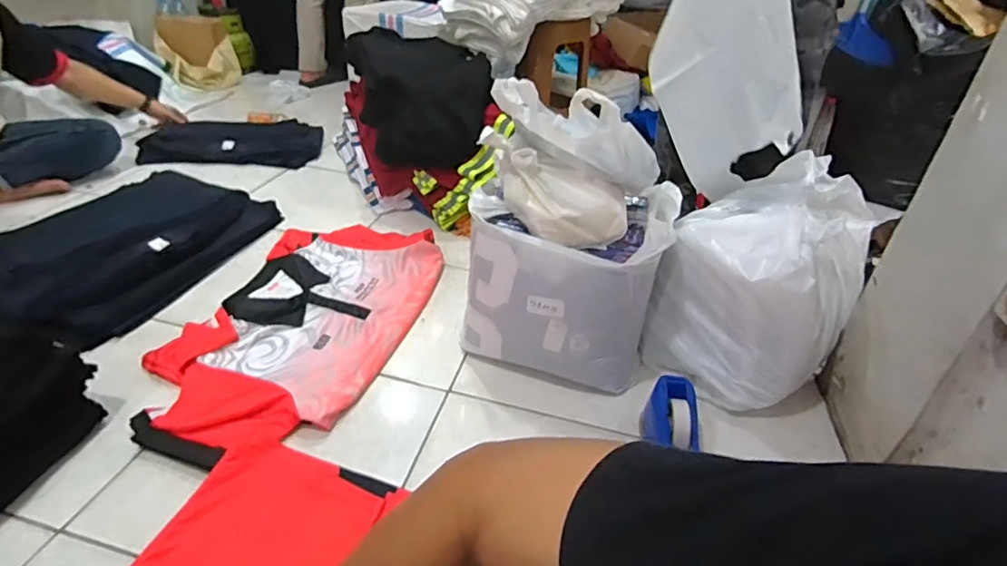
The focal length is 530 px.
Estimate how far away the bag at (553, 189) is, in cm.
88.5
